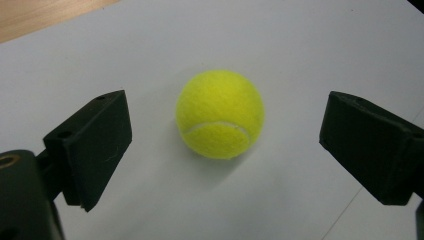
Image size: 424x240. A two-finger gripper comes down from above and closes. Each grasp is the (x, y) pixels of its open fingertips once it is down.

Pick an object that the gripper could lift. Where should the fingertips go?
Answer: [[167, 91], [266, 148]]

